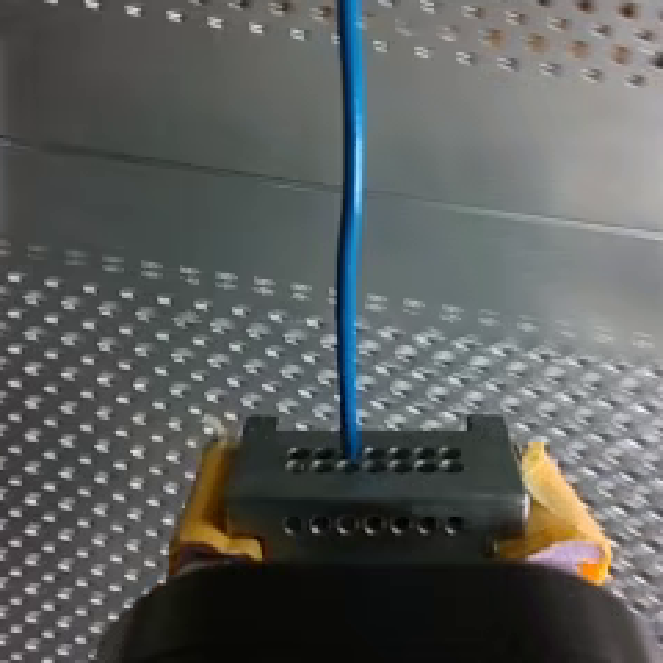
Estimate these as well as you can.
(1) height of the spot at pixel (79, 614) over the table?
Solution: approximately 0 cm
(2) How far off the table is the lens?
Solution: approximately 43 cm
